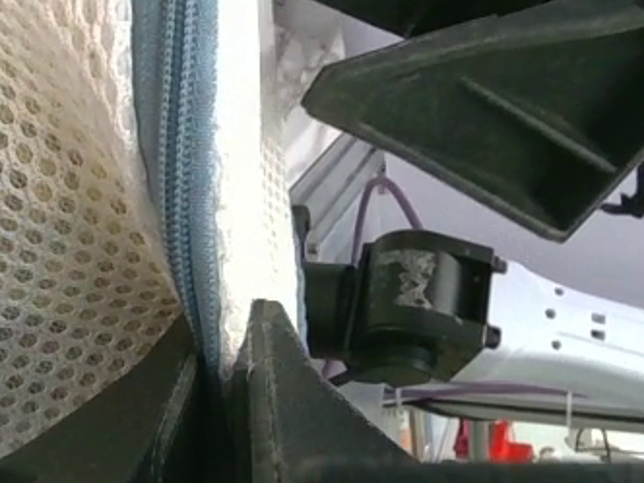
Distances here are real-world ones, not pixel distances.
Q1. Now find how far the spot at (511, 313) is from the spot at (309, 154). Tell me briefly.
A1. Close to 9.1 inches.

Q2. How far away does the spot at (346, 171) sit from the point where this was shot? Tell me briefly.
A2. The depth is 29.1 inches.

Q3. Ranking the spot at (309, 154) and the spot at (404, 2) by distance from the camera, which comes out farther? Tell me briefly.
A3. I'd go with the spot at (309, 154).

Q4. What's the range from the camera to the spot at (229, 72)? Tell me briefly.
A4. 4.6 inches.

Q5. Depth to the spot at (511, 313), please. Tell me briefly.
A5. I'd estimate 19.4 inches.

